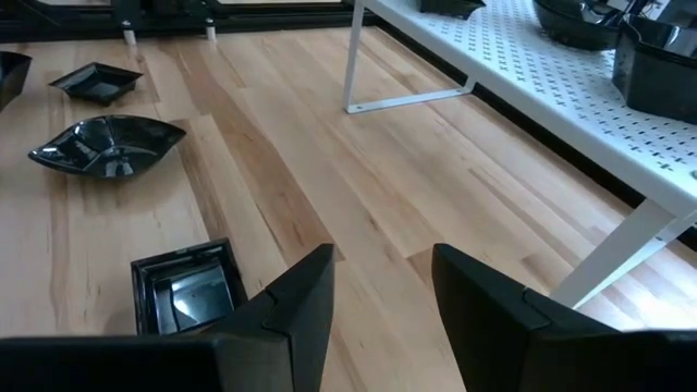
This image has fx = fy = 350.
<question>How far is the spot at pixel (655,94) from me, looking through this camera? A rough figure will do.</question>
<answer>The camera is 21cm from the spot at pixel (655,94).</answer>
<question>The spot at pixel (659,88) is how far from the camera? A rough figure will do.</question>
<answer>Close to 21cm.</answer>
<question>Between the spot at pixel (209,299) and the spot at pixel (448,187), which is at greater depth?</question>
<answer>Farther: the spot at pixel (448,187)</answer>
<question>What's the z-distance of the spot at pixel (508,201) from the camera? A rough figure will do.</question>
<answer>36cm from the camera.</answer>
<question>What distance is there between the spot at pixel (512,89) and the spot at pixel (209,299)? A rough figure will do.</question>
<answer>24cm or so.</answer>
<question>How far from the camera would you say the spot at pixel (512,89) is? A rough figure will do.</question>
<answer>Close to 22cm.</answer>
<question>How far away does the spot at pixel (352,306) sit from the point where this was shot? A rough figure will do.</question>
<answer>Maybe 25cm.</answer>
